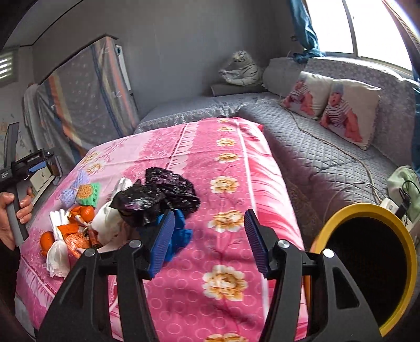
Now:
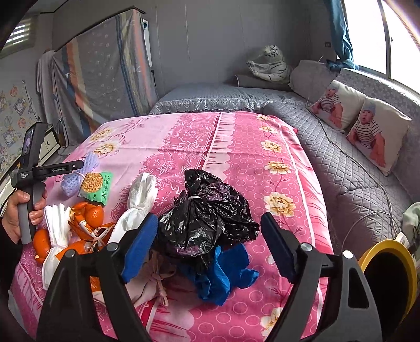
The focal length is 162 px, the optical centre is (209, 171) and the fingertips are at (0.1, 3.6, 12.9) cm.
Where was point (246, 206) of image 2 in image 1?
[191, 187]
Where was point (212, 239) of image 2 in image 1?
[151, 203]
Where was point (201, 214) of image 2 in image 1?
[147, 190]
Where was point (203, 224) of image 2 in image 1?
[146, 195]
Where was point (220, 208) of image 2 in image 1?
[166, 188]
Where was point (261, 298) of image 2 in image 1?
[202, 256]
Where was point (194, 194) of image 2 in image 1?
[148, 181]
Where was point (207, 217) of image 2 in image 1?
[152, 192]
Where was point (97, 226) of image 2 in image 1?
[89, 220]
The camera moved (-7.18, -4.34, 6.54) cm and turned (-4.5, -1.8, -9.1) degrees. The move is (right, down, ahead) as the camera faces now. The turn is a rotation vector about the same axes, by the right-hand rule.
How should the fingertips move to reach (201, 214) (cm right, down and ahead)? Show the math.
In image 1: (147, 190)
Lens distortion: too large to triangulate
Depth by eye ~ 14.4 cm
Right of the camera = (x - centre x) * depth / focal length = (201 - 209) * 14.4 / 162 = -0.7 cm
Down from the camera = (y - centre y) * depth / focal length = (214 - 171) * 14.4 / 162 = 3.8 cm
Offset = (right, down, depth) - fingertips = (-0.7, 3.8, 14.4) - (0.1, 3.6, 12.9) = (-0.8, 0.2, 1.5) cm
Between the fingers? maybe
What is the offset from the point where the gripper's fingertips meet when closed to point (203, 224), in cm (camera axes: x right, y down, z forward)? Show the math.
In image 1: (146, 195)
Lens distortion: too large to triangulate
Depth by eye ~ 13.3 cm
Right of the camera ~ -0.6 cm
Down from the camera ~ 4.5 cm
Offset = (right, down, depth) - fingertips = (-0.6, 4.5, 13.3) - (0.1, 3.6, 12.9) = (-0.7, 0.9, 0.4) cm
Between the fingers? yes
